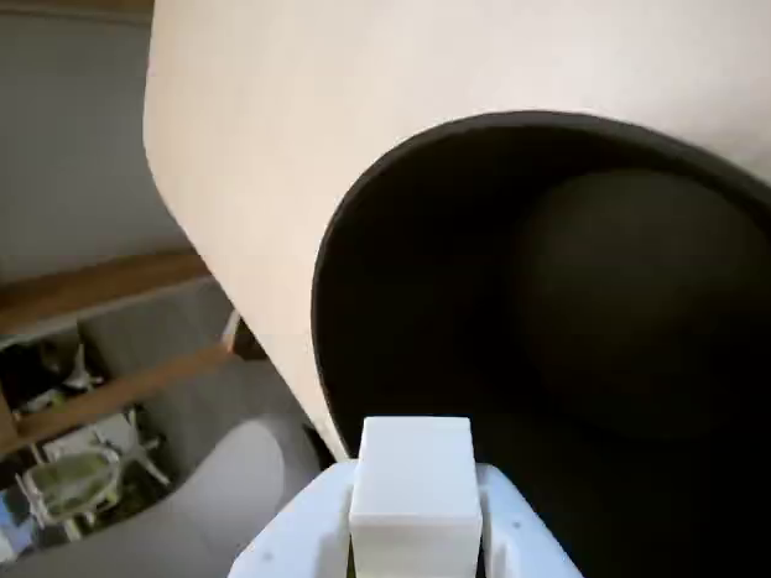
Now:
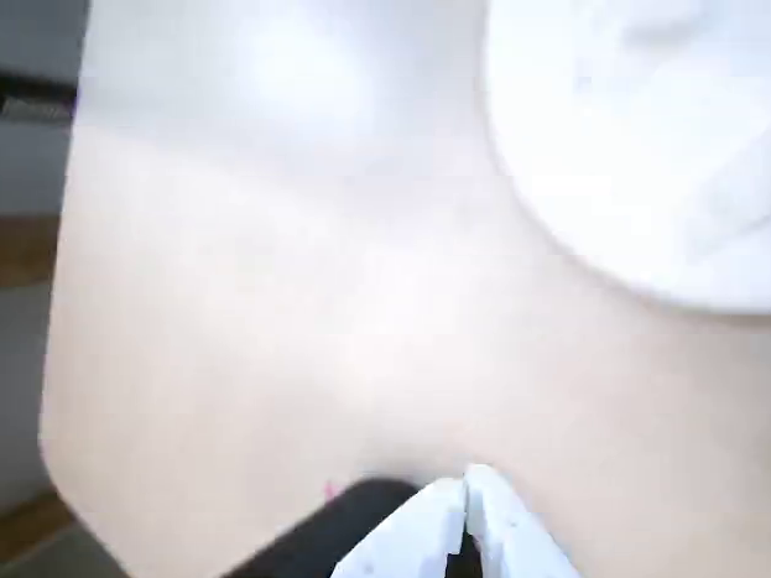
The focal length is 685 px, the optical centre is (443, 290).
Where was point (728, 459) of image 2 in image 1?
out of view
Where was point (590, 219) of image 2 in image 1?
out of view
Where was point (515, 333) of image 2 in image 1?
out of view
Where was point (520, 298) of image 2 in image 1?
out of view
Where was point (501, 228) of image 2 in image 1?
out of view
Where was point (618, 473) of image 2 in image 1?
out of view
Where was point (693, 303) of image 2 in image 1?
out of view
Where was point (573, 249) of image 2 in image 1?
out of view
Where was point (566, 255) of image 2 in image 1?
out of view
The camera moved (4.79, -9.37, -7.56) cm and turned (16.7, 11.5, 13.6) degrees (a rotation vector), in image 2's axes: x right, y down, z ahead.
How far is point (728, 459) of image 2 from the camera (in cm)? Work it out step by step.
In image 1: out of view, so can't triangulate
Depth by eye: about 22.3 cm
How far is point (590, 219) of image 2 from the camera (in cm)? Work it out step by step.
In image 1: out of view, so can't triangulate
Depth by eye: about 22.9 cm
